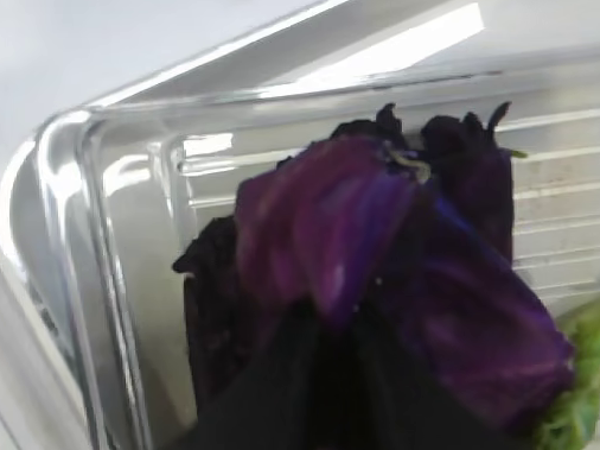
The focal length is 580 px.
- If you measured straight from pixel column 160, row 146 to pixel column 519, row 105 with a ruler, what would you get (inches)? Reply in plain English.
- Roughly 4.4 inches in a straight line.
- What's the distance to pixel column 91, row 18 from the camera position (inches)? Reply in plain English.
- Looks like 6.8 inches.
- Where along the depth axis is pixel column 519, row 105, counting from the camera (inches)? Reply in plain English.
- Around 6.9 inches.
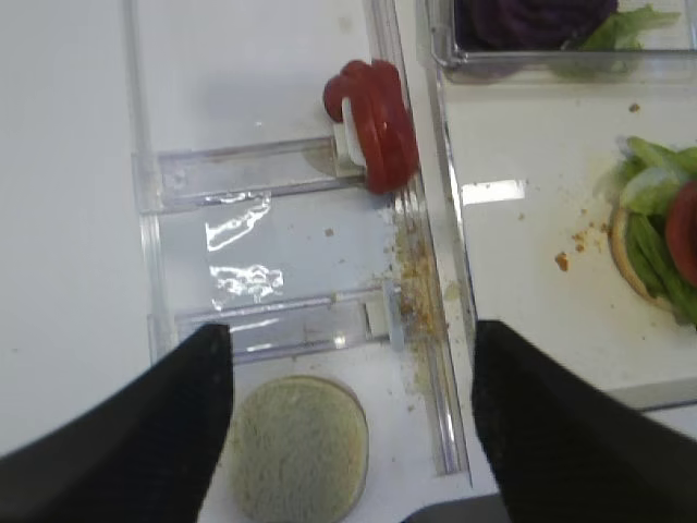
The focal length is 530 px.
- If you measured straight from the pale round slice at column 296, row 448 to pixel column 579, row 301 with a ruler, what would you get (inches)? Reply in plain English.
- Roughly 8.0 inches in a straight line.
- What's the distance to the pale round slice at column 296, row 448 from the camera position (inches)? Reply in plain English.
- Looks like 12.6 inches.
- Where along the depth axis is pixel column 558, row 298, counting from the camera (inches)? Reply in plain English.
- Around 13.7 inches.
